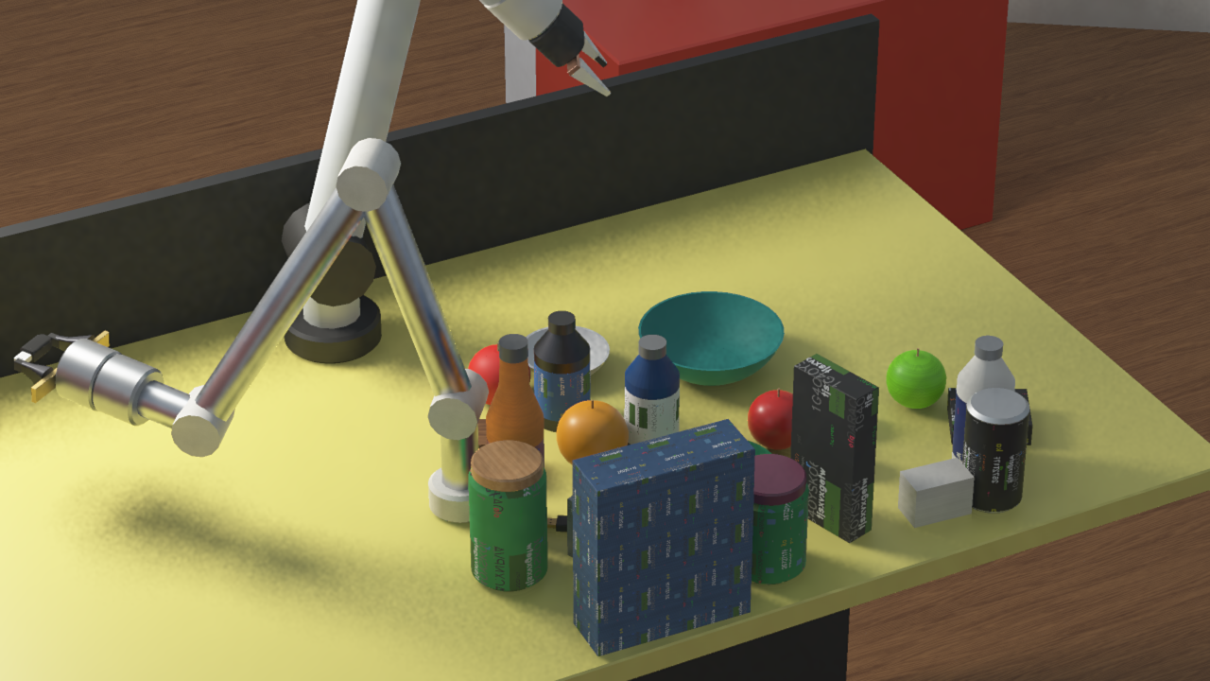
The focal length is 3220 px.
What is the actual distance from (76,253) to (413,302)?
519 millimetres

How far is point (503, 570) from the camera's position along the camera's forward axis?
10.806 feet

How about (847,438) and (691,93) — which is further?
(691,93)

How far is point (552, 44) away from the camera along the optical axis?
11.759 feet

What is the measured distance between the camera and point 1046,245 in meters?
5.605

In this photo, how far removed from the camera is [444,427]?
3353mm

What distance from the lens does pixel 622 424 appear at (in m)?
3.470

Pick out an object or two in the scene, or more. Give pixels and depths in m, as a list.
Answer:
- plug [35, 348]: 3.425 m
- box [663, 536]: 3.180 m

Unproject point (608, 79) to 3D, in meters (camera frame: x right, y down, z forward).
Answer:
(0.004, -0.312, 3.861)

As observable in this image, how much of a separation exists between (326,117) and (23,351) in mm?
2601

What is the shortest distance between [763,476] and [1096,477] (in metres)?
0.419

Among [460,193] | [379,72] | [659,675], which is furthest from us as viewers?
[659,675]

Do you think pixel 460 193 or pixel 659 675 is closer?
pixel 460 193

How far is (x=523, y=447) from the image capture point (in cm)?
328.4

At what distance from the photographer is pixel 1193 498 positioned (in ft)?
16.322

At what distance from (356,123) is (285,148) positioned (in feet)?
7.795

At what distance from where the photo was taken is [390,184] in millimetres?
3222

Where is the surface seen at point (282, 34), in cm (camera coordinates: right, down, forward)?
(-62.8, -59.5, 626.8)
